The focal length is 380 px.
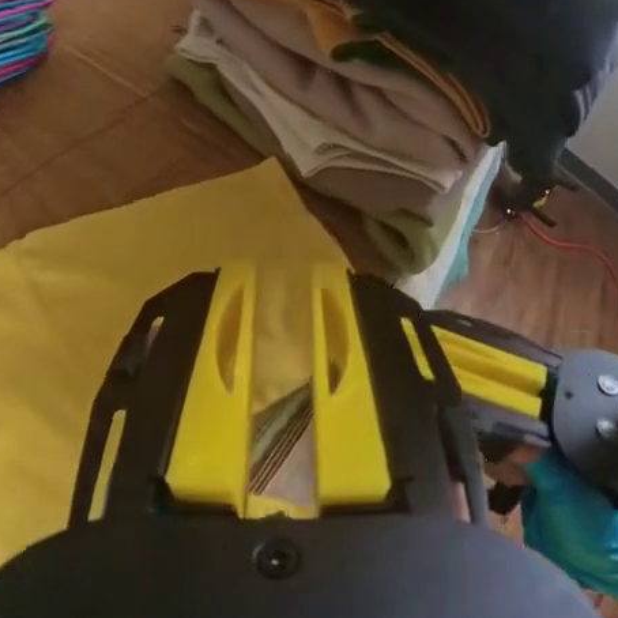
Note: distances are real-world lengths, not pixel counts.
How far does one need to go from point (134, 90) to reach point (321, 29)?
278mm

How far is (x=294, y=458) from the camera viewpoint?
0.258 m

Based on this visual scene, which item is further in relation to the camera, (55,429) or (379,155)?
(379,155)

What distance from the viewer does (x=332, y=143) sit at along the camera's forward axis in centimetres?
30.7

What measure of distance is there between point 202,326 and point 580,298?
155.5 centimetres

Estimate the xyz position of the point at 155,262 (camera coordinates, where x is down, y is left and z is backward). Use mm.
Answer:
(-34, 118, -281)

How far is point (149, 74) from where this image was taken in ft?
1.273

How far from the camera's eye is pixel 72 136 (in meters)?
0.331

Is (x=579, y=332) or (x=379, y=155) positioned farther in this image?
(x=579, y=332)

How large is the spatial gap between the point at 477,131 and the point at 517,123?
49mm

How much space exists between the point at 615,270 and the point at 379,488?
6.130 feet

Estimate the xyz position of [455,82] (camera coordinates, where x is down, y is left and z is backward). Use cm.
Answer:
(-14.1, -9.6, -20.7)

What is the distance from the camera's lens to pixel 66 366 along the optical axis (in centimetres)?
23.7

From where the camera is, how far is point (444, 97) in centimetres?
22.5

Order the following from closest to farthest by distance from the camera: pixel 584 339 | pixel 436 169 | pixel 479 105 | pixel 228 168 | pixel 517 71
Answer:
pixel 517 71, pixel 479 105, pixel 436 169, pixel 228 168, pixel 584 339

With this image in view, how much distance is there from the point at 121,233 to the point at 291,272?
144 millimetres

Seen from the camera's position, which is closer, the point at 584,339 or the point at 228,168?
the point at 228,168

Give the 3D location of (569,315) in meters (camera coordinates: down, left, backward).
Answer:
(0.047, -0.926, -1.196)

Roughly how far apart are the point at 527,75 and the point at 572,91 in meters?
0.025

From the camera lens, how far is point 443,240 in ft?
1.096

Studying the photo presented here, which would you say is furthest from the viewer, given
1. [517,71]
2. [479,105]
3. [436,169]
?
[436,169]

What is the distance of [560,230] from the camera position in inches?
53.63

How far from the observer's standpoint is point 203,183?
32.3 cm
